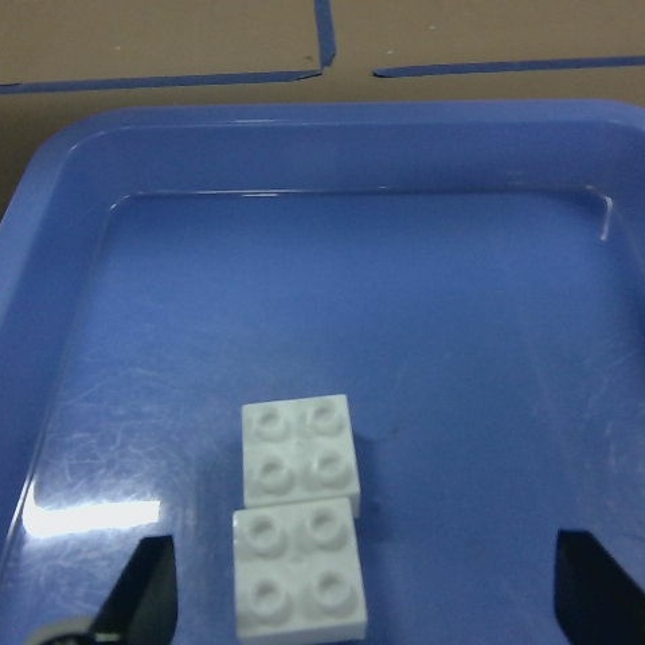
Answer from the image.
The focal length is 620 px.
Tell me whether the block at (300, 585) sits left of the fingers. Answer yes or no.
yes

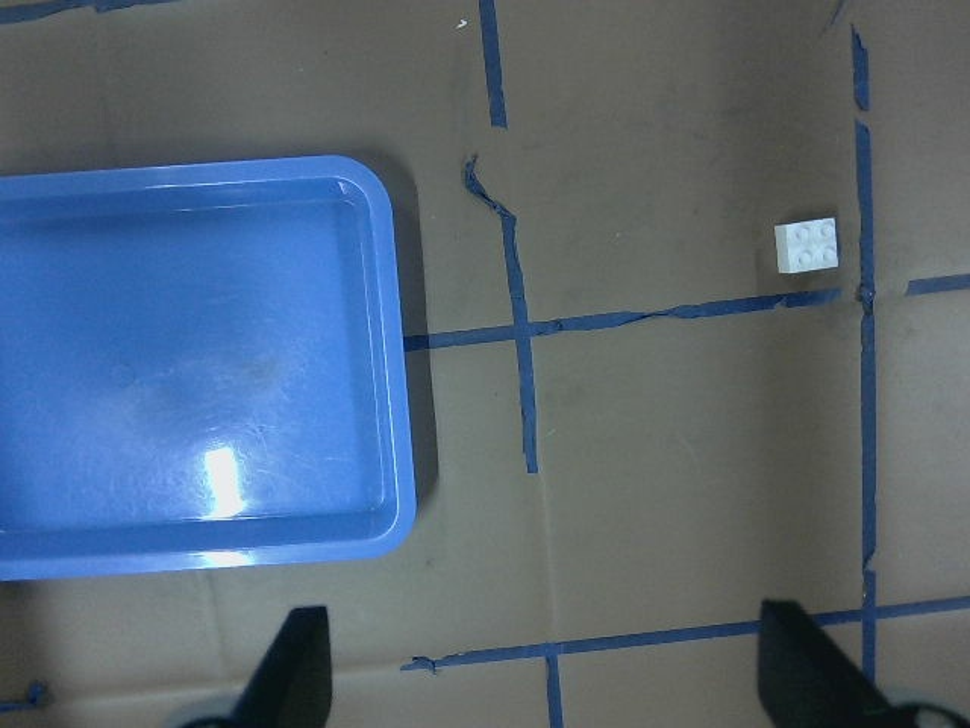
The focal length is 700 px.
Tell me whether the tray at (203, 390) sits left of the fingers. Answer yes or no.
yes

